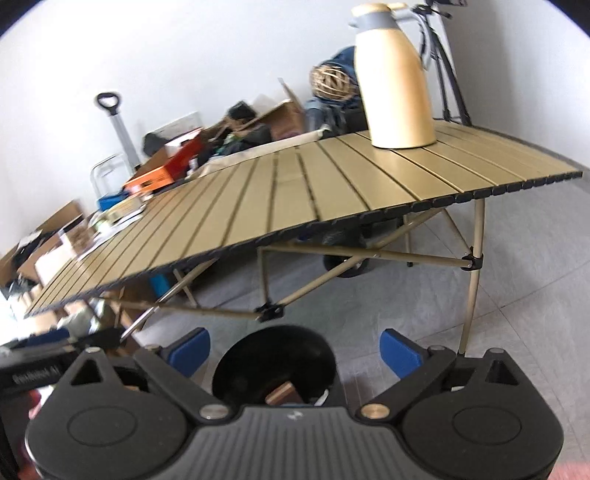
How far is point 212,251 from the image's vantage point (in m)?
0.32

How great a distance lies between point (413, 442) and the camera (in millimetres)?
44

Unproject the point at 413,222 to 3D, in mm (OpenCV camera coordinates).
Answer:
(186, -69, 404)

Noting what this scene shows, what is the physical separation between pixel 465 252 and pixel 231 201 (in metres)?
0.46

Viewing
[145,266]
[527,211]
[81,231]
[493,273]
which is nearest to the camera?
[145,266]

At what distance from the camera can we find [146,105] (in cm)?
109.6

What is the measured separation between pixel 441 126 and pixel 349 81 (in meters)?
0.58

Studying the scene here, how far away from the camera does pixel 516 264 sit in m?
0.77

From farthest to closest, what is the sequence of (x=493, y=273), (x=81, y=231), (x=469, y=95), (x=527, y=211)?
(x=469, y=95), (x=527, y=211), (x=493, y=273), (x=81, y=231)

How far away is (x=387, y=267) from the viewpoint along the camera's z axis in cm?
98.5

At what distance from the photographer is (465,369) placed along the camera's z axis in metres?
0.07

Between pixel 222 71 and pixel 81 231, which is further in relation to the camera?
pixel 222 71

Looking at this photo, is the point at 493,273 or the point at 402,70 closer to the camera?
the point at 402,70

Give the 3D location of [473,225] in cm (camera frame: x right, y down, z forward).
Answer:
(78.4, -18.5, 102.8)

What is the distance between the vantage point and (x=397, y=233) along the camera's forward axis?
0.41m

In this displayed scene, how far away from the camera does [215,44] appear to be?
95.9 cm

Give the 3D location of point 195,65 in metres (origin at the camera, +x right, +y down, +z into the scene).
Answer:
(-0.496, -0.990, 1.012)

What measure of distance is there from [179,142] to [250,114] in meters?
0.34

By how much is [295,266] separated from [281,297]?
0.19 m

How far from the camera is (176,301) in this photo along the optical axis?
1.19m

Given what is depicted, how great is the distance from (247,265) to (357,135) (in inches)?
31.54

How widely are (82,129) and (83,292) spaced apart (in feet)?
4.67

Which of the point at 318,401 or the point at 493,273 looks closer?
the point at 318,401
